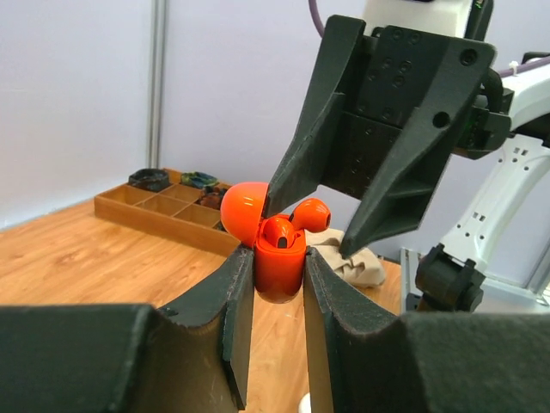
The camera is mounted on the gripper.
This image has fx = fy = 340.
Prompt: Compute the depth of point (75, 87) in camera coordinates.
Response: It's about 0.691 m away.

Prompt: Compute the depth of point (534, 251) in camera coordinates.
Response: It's about 0.749 m away.

Prompt: Compute the depth of point (197, 167) in camera coordinates.
Response: It's about 0.954 m away.

Prompt: Compute the depth of point (253, 74) in camera coordinates.
Response: It's about 0.827 m away.

Prompt: Compute the depth of point (210, 174) in camera coordinates.
Response: It's about 0.947 m away.

Prompt: Compute the depth of point (53, 255) in camera coordinates.
Response: It's about 0.559 m away.

